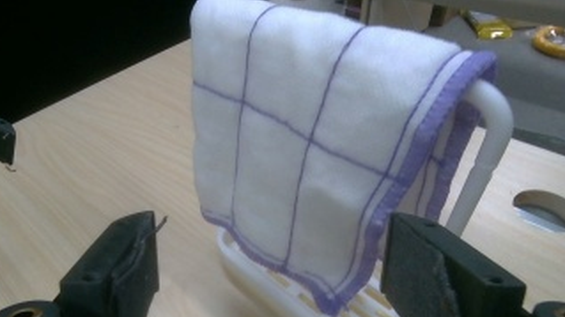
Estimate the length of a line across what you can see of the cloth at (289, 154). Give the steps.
True span ~ 12.8 cm
Opposite edges: (197, 134), (446, 189)
Span in pixels = sqrt((446 - 197)**2 + (189 - 134)**2) = 255 px
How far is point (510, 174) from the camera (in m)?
0.36
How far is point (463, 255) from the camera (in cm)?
7.5
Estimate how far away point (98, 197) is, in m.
0.40
